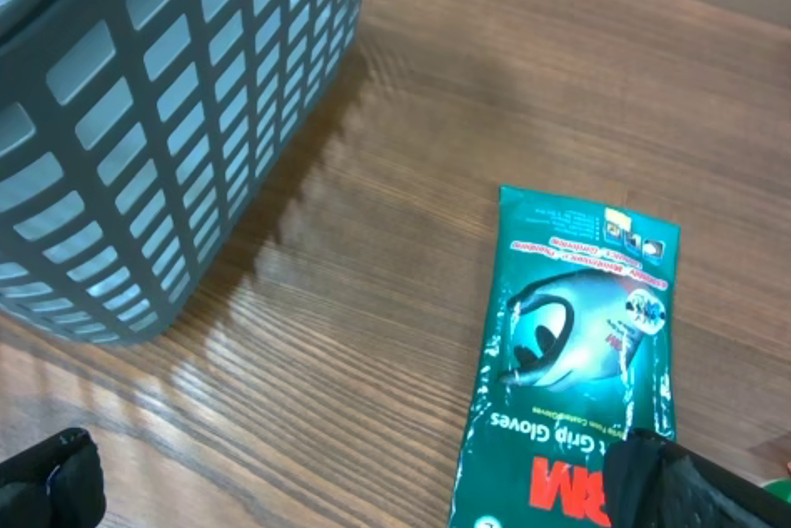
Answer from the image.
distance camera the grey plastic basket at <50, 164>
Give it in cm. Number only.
16.9
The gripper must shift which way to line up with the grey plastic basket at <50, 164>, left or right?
left
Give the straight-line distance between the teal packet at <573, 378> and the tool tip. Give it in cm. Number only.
29.9
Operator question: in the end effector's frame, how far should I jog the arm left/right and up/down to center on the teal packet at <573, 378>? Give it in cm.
right by 14.0, down by 15.1
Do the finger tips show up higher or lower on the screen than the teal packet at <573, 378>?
lower
